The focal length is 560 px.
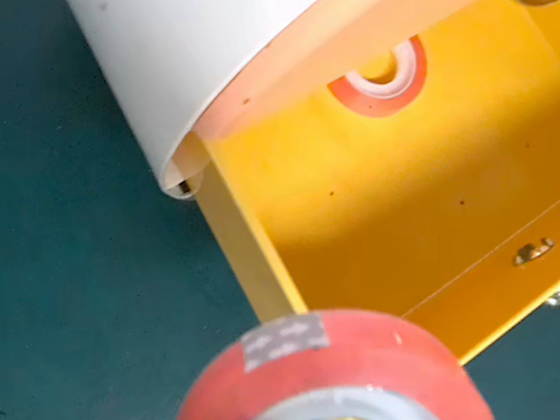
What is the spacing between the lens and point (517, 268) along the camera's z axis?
10.15 inches

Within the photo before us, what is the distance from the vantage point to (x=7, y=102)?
0.318 m

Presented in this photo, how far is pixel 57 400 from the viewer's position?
0.303 metres

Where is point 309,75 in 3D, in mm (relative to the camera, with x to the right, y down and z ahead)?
(8, -38, 167)

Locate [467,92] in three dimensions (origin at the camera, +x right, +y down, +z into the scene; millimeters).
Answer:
(92, -56, 288)

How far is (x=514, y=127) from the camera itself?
292mm

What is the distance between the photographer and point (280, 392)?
0.287 feet

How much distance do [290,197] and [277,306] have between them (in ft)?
0.264

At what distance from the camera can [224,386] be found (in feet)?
0.285

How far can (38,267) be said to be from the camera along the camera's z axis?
31.0cm

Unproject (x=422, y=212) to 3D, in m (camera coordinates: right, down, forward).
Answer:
(0.067, 0.000, 0.282)

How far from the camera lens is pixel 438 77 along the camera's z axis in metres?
0.285

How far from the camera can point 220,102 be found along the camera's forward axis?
150 mm

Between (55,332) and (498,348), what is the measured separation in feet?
0.886

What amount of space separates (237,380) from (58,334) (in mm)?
254

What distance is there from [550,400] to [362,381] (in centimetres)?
33.9

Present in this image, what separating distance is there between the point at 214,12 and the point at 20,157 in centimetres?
22.5
